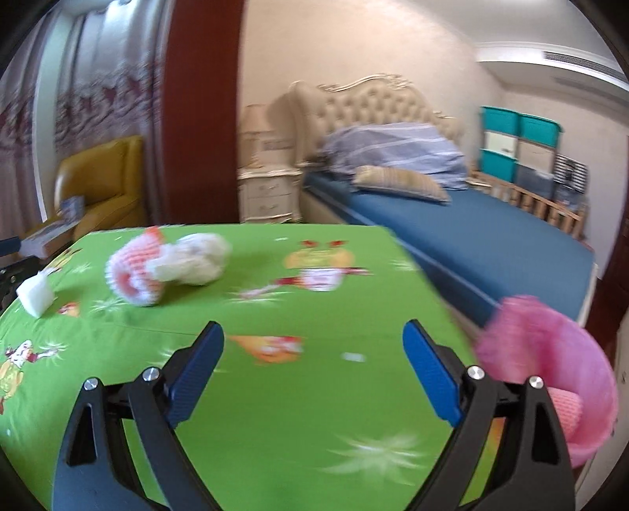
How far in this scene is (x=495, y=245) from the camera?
762 mm

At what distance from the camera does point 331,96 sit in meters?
1.694

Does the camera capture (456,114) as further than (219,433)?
Yes

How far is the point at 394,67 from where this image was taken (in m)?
1.766

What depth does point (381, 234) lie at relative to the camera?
0.462 m

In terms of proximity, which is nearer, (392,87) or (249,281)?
(249,281)

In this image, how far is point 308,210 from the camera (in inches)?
73.98

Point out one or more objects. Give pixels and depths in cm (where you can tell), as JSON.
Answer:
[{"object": "small white block", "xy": [35, 295]}, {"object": "pink-and-white foam net", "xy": [136, 275]}, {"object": "white nightstand", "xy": [267, 193], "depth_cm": 163.7}, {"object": "blue sheet", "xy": [491, 244], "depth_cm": 76.7}, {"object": "crumpled white wad", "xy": [197, 261], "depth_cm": 27.4}, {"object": "green cartoon tablecloth", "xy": [295, 393], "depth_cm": 17.5}]

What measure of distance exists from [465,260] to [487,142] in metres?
3.020

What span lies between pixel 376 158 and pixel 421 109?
1.159 meters

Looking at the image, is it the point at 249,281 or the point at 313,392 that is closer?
the point at 313,392

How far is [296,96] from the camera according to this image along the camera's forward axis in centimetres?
158.7

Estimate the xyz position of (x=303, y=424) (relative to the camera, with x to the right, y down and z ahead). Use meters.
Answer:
(-0.008, 0.124, 0.150)

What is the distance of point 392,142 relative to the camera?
156.0 cm

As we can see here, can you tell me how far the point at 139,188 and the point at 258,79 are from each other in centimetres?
124.0

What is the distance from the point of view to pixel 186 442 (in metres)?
0.123

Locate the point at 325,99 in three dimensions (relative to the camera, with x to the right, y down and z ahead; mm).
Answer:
(94, -1310, 1686)

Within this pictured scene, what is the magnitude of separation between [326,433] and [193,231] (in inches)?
17.29
